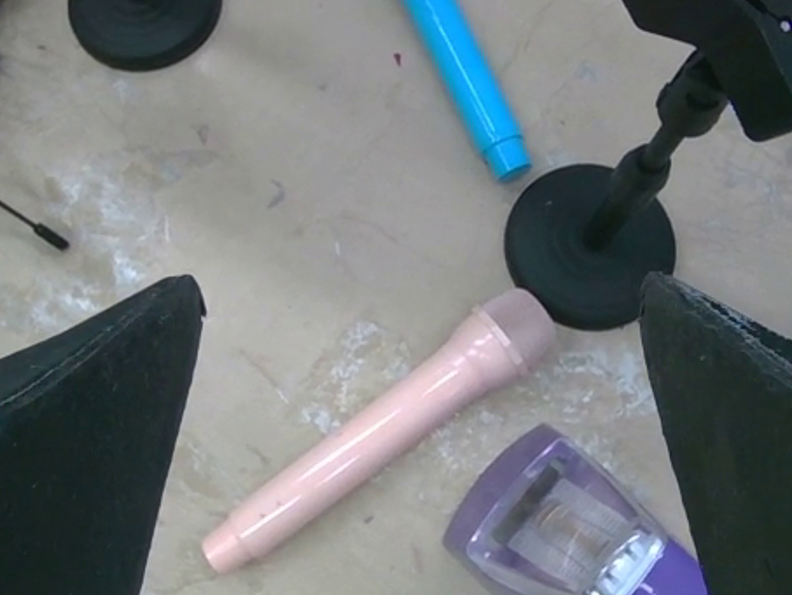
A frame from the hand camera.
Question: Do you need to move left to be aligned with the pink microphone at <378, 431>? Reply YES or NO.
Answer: YES

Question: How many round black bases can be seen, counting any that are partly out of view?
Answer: There are two round black bases.

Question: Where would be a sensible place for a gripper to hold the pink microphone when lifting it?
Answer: Grip it around the middle of its handle so that it stays balanced.

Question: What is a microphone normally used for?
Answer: It is used to pick up a voice or other sound so it can be amplified or recorded.

